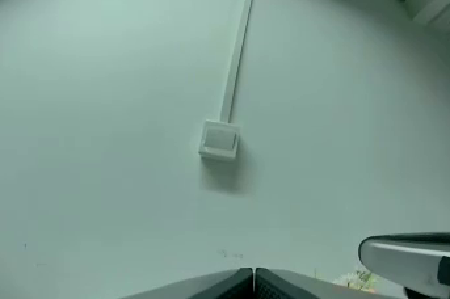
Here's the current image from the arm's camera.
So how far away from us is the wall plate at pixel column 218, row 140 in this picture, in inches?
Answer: Around 17.6 in.
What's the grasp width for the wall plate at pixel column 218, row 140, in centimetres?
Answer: Around 8.4 cm.
